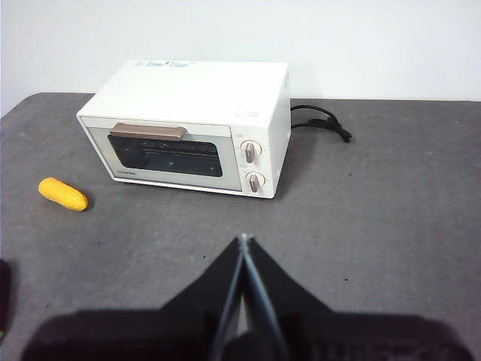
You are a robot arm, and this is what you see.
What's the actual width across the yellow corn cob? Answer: 0.041 meters
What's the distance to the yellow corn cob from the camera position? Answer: 0.718 meters
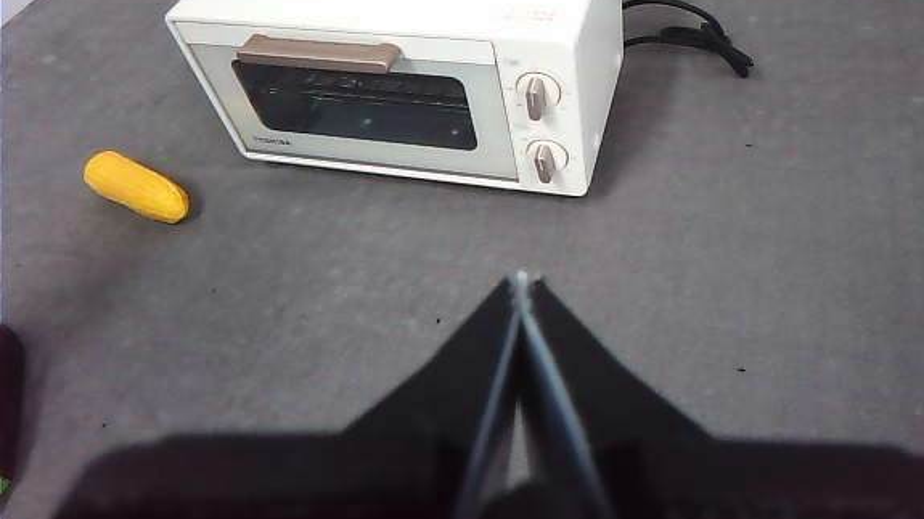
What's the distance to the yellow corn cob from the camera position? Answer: 0.719 meters
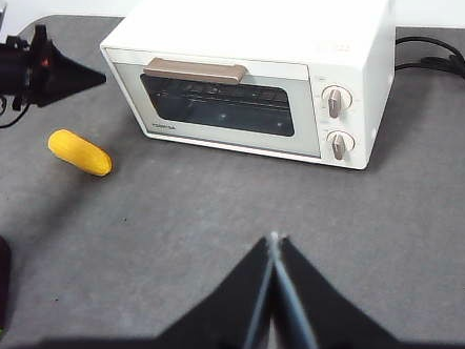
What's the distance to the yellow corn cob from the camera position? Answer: 0.749 meters
